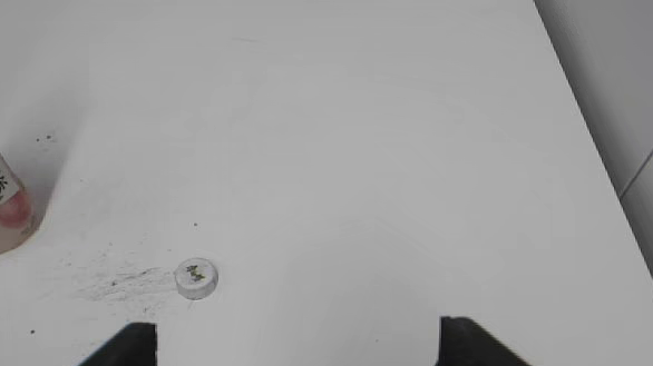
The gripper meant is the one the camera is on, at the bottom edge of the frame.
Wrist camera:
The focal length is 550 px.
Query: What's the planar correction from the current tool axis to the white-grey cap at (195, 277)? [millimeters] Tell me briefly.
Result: The gripper should go 71 millimeters left and 108 millimeters down.
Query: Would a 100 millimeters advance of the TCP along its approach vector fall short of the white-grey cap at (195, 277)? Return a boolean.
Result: true
